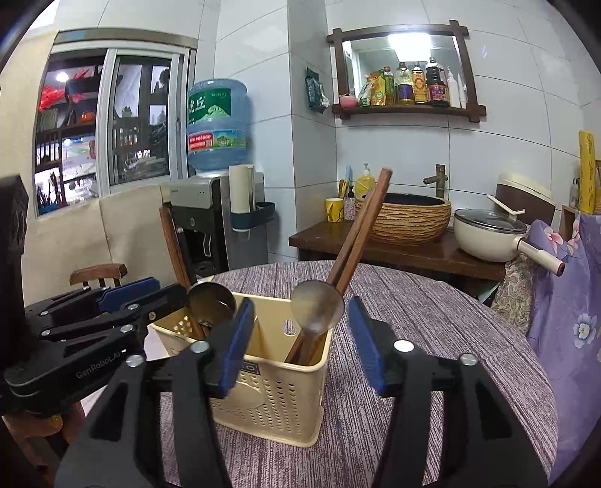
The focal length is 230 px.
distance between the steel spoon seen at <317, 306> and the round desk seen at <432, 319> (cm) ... 33.5
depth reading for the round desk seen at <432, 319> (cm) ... 35.7
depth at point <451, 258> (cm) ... 59.6
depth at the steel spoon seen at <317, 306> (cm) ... 13.8
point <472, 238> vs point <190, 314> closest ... point <190, 314>
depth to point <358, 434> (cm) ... 18.1
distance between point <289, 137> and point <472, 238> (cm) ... 74.1
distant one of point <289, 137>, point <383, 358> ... point <289, 137>
